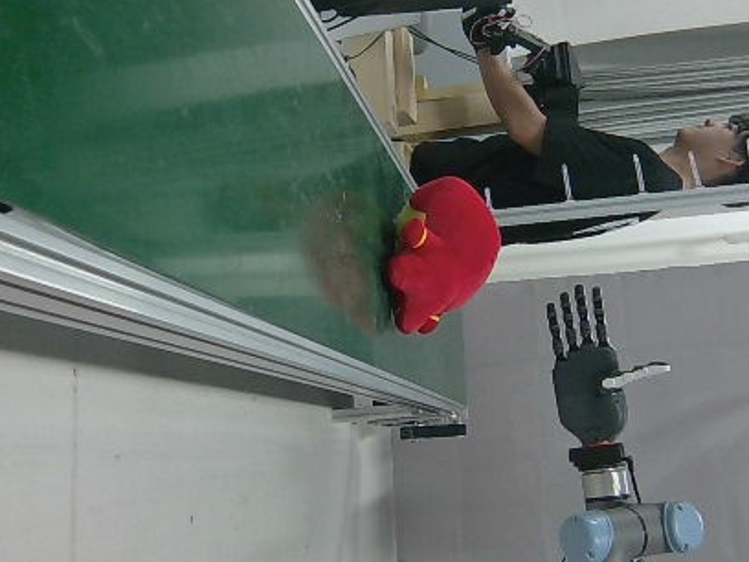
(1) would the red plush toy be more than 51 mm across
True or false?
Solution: true
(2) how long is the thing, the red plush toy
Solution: 178 mm
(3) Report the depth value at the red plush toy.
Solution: 898 mm
